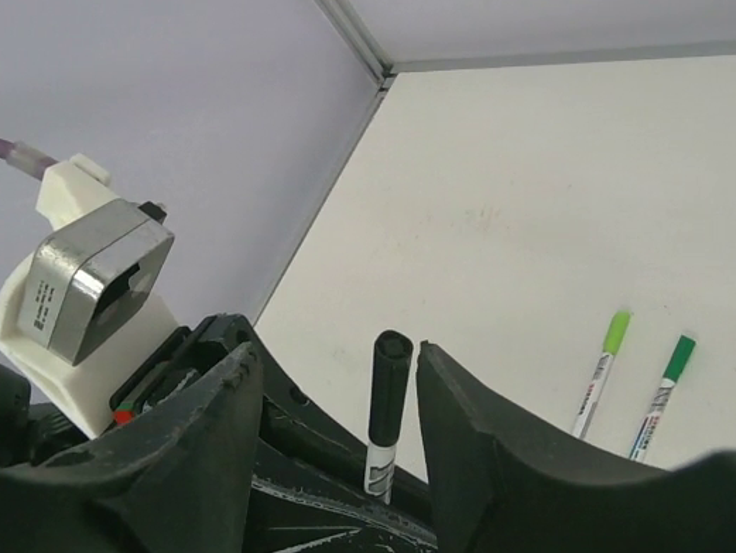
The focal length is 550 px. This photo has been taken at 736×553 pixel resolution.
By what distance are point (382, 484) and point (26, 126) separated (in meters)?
0.60

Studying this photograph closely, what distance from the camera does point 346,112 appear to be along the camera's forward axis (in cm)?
92.4

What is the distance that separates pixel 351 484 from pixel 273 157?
69.8 cm

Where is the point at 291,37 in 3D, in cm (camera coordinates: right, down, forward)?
(-11.4, -35.3, 81.6)

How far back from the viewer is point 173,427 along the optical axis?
0.09 meters

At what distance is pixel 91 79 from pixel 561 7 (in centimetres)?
56.2

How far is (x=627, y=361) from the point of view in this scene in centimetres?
49.1

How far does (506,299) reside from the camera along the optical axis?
0.58 metres

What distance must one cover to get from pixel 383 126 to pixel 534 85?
0.23 meters

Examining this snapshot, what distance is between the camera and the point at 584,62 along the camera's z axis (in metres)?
0.69

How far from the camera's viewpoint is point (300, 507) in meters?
0.19

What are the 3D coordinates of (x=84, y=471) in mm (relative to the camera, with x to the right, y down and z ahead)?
(-34, 23, 63)

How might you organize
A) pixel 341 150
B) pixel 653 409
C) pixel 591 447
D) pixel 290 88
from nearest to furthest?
pixel 591 447 → pixel 653 409 → pixel 290 88 → pixel 341 150

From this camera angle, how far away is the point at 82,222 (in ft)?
0.54

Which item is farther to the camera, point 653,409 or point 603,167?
point 603,167

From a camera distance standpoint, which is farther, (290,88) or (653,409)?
(290,88)

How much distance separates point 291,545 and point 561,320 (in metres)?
0.41

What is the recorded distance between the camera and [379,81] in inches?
37.19

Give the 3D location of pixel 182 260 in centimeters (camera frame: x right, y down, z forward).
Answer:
(-26.0, -2.2, 76.2)

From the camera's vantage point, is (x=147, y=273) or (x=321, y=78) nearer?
(x=147, y=273)

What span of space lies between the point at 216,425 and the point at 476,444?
4.4 centimetres

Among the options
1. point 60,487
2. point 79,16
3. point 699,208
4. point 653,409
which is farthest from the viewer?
point 79,16

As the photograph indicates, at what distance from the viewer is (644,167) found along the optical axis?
574mm
